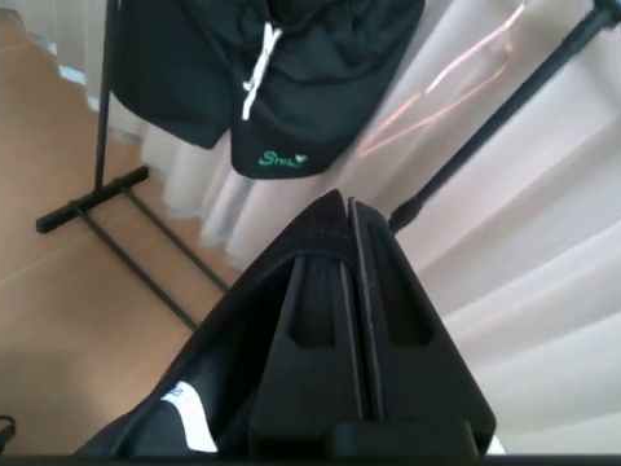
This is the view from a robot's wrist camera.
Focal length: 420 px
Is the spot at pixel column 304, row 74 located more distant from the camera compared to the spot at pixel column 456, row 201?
No
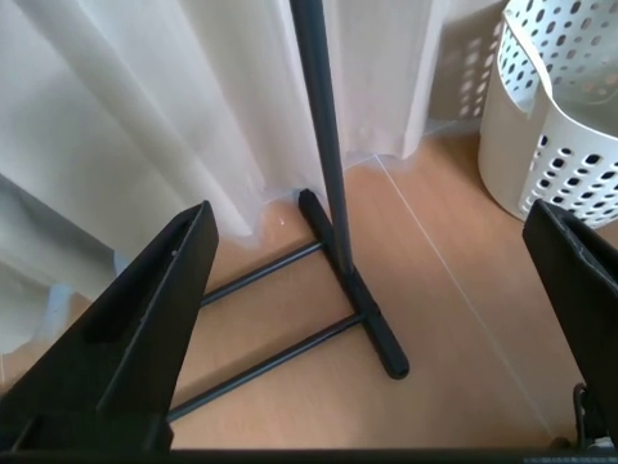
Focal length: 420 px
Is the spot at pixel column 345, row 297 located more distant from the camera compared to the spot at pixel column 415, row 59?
Yes
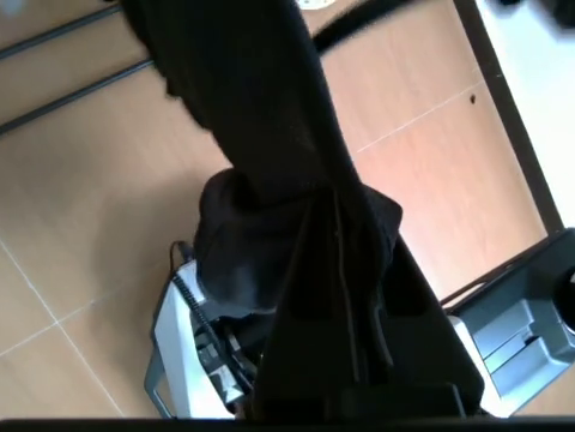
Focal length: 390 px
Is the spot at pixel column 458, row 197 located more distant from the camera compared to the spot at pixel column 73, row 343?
Yes
